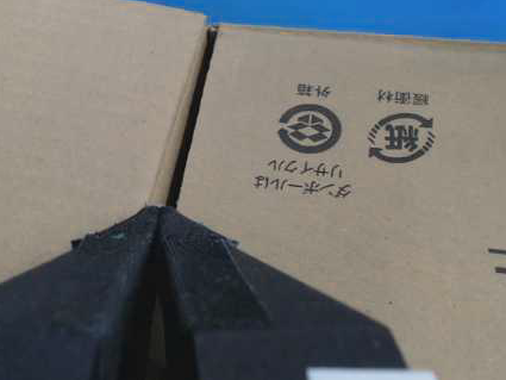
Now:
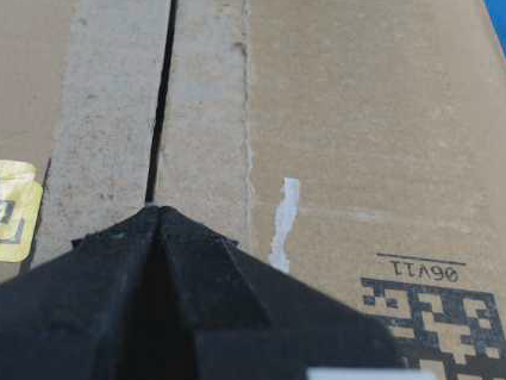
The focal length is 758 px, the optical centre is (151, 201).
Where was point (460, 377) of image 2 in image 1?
out of view
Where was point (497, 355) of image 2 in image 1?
out of view
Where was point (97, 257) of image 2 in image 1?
on the gripper
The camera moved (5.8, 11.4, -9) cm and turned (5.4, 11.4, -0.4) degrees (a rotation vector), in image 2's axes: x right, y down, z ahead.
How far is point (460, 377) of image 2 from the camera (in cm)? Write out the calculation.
Same point in image 1: out of view, so can't triangulate
Depth ≈ 18.0 cm
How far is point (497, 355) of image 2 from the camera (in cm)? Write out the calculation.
Same point in image 1: out of view, so can't triangulate
Depth ≈ 18.3 cm
